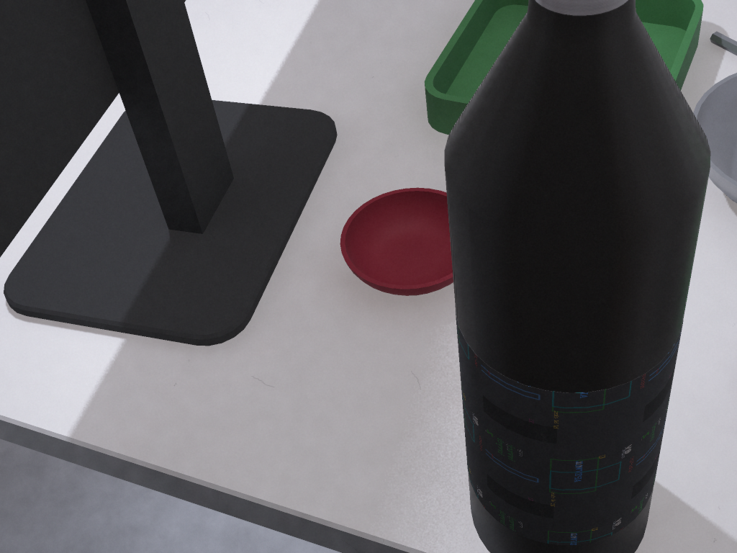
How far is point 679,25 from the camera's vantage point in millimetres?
764

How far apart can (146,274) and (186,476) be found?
15.0cm

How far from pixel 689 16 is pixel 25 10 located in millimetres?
485

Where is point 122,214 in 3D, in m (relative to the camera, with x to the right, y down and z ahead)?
(-0.166, -0.042, 0.682)

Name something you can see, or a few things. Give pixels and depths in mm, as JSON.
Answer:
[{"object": "bowl", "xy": [401, 242], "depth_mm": 643}]

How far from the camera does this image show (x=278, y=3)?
858 mm

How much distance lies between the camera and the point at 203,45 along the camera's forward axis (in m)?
0.828

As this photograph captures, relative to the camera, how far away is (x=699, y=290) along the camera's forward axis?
593mm

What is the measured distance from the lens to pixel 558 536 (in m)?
0.446

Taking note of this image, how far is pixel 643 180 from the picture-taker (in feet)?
1.006

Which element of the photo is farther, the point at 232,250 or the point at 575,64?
the point at 232,250

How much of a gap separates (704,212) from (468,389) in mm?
294

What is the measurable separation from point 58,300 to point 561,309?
395 millimetres

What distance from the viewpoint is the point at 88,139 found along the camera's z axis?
760 mm

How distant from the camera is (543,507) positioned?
1.413 ft

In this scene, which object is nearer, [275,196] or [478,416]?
[478,416]

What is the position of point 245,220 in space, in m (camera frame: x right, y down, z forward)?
(-0.081, -0.037, 0.664)
